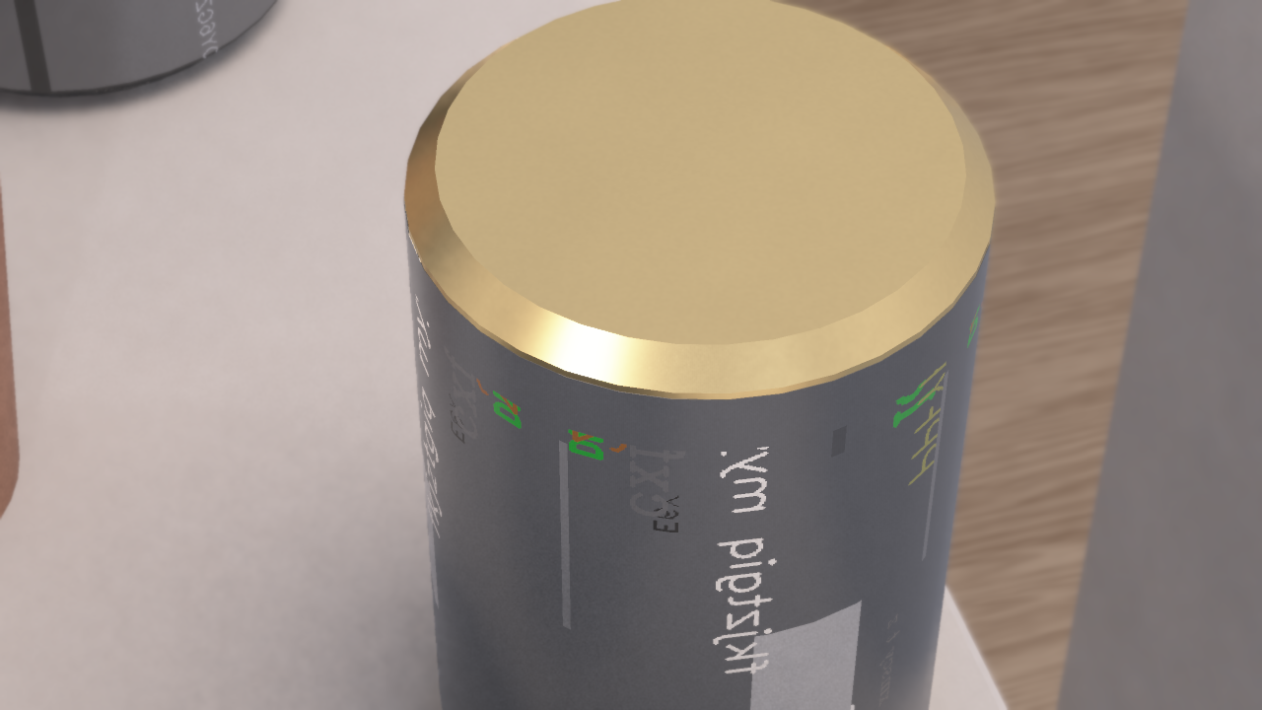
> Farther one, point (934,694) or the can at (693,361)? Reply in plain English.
It would be point (934,694).
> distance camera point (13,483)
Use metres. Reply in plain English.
0.448 meters, roughly.
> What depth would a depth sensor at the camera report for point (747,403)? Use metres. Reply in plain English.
Depth: 0.321 meters.
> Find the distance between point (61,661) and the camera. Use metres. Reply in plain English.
0.425 meters.
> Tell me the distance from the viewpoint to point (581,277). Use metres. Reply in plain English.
0.327 meters from the camera.
